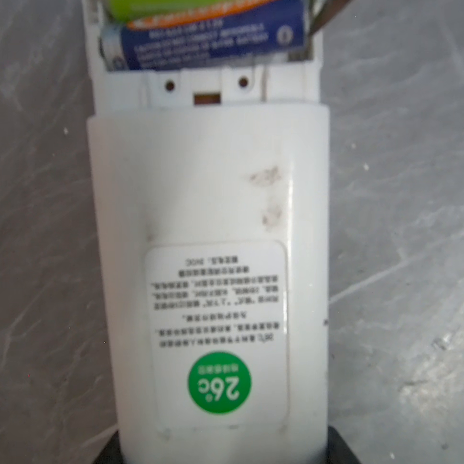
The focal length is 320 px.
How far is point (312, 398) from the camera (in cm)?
7.8
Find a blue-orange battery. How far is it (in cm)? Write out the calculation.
Position in the image: (258, 24)
Edges: (104, 56), (307, 15)
Span in the image = sqrt((307 - 104)**2 + (56 - 15)**2) = 207 px
Real span ~ 4.4 cm
Distance from the camera = focal length * real span / span in the image = 320 * 4.4 / 207 = 6.8 cm
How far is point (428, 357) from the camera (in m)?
0.086
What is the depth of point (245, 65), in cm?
7.0
